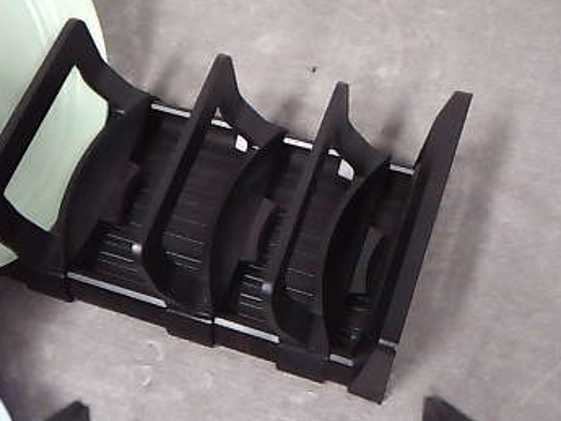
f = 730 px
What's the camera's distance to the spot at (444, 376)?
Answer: Somewhere near 336 millimeters.
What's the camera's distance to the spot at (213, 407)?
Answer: Somewhere near 334 millimeters.
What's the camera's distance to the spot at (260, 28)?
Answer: Somewhere near 436 millimeters.
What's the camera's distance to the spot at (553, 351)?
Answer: Somewhere near 338 millimeters.
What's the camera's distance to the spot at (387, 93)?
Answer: Somewhere near 410 millimeters.
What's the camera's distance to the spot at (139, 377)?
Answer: Somewhere near 342 millimeters.
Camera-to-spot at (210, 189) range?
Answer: Maybe 374 millimeters.
